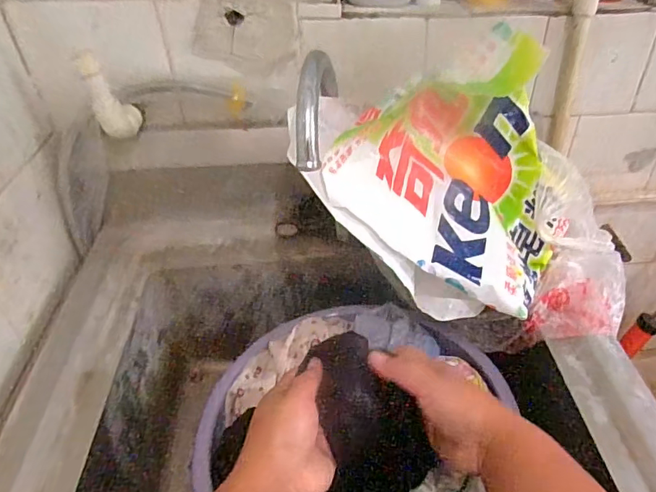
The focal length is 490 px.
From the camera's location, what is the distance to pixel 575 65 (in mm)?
584

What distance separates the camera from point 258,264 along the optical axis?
65.1 cm

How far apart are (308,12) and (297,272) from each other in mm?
316

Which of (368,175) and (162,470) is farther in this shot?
(162,470)

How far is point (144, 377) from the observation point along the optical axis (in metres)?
0.61

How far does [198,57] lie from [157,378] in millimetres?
388

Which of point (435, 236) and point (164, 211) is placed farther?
point (164, 211)

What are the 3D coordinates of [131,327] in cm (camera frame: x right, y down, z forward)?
(-21.0, 8.9, 57.1)

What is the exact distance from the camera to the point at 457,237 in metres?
0.53

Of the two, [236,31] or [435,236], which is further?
[236,31]

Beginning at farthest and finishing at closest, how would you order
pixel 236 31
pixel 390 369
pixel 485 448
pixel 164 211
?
1. pixel 164 211
2. pixel 236 31
3. pixel 390 369
4. pixel 485 448

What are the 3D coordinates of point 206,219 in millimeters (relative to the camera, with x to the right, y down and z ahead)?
(-158, -35, 682)

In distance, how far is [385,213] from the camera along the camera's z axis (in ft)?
1.69

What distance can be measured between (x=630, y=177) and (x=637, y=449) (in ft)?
1.50

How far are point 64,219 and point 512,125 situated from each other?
554 millimetres

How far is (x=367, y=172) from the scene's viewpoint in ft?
1.69

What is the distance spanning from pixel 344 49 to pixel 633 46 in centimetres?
36.7

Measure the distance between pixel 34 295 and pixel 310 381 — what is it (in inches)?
13.82

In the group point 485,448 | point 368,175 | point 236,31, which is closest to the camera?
point 485,448

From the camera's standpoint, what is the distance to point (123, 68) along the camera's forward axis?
0.59 m

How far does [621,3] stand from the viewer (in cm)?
57.8

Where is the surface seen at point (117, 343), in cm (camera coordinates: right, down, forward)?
(-21.7, 10.2, 55.1)

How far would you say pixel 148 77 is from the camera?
603mm
